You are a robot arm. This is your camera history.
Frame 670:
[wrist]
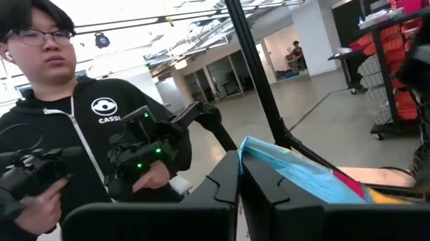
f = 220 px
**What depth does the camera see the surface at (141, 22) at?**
2.76 m

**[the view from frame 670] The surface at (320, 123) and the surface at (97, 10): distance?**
3.38 m

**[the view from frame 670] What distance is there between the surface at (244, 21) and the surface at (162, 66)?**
4.99 m

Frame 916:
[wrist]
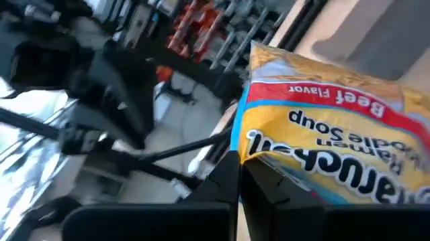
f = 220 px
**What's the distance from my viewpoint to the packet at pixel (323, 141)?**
0.10 m

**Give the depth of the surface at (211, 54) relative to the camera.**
2.24 m

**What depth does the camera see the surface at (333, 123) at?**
0.10 m

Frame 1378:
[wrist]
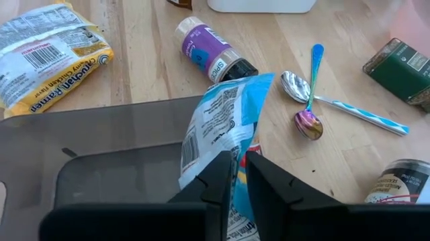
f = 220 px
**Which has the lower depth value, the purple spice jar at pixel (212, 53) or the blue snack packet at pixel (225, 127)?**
the blue snack packet

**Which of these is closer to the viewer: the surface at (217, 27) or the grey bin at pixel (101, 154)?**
the grey bin at pixel (101, 154)

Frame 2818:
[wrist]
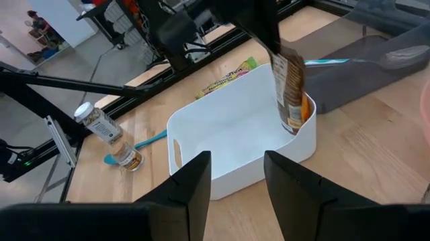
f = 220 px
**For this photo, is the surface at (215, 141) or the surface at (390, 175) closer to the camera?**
the surface at (390, 175)

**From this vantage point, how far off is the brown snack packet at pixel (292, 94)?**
0.24 m

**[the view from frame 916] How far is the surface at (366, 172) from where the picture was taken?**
0.09 m

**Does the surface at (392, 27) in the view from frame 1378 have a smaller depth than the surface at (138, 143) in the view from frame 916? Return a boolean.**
false

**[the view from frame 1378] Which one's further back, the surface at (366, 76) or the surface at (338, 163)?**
the surface at (366, 76)

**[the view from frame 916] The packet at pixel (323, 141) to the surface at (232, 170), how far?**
0.05 m

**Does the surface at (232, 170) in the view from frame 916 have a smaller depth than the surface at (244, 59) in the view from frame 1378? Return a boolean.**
true

